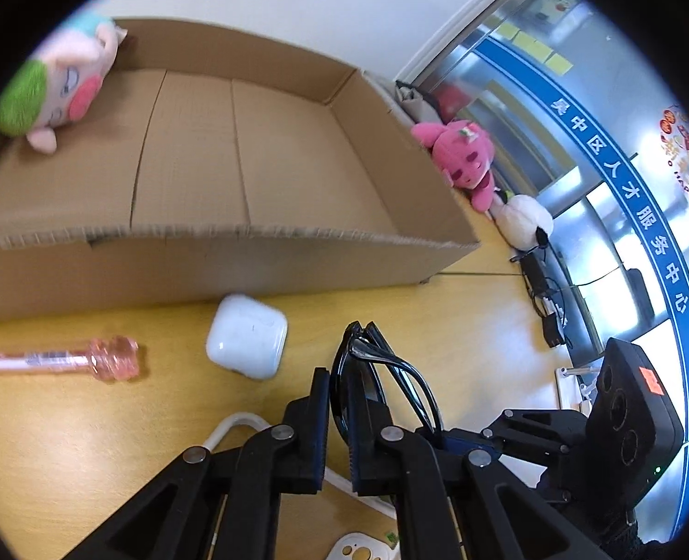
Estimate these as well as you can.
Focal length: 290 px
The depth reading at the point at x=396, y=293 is 0.261 metres.
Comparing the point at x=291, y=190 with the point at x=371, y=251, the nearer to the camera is the point at x=371, y=251.
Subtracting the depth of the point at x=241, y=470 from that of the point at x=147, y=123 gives 0.130 metres.
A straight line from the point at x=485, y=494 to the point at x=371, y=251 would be 0.127 metres long.
